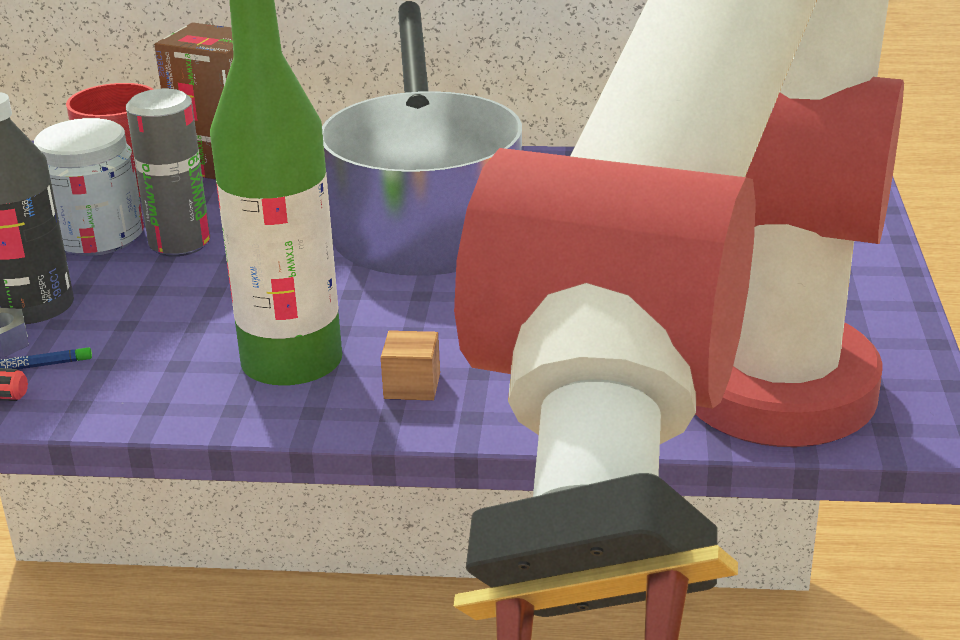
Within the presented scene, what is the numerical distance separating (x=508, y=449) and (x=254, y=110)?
11.07 inches

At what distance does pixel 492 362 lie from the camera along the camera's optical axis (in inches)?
25.42

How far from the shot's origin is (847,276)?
36.65 inches

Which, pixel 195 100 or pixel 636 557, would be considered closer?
pixel 636 557

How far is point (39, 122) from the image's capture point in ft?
5.269

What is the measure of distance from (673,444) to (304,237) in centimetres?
28.9

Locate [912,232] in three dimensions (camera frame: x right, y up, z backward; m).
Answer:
(0.369, 0.075, -1.211)

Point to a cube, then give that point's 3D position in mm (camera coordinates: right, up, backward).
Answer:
(410, 365), at (-49, -32, -994)

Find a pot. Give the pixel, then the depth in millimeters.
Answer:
(410, 137), 1280 millimeters

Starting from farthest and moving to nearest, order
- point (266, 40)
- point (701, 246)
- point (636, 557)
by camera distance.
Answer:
point (266, 40) > point (701, 246) > point (636, 557)

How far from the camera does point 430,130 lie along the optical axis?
1.278 metres

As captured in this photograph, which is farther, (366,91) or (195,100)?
(366,91)

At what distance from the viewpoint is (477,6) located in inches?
58.75

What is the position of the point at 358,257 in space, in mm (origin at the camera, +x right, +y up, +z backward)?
(-101, 52, -1182)

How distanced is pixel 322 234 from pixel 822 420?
36.3 centimetres

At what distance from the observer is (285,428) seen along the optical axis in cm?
98.4

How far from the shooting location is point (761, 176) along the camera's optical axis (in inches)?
34.30

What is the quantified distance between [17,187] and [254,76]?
246mm

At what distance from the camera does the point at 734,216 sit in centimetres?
60.2
